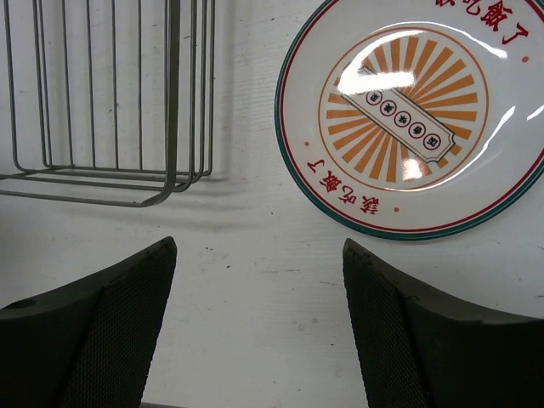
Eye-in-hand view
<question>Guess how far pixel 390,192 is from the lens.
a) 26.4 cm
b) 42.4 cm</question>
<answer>a</answer>
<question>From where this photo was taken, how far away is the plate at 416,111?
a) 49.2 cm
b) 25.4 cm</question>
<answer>b</answer>
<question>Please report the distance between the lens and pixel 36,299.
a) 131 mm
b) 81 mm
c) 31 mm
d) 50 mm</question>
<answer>b</answer>
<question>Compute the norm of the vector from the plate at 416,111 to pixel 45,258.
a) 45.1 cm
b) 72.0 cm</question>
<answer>a</answer>
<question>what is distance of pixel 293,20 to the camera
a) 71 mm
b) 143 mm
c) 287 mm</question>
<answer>c</answer>
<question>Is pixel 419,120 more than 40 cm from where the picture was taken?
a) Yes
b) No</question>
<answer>b</answer>
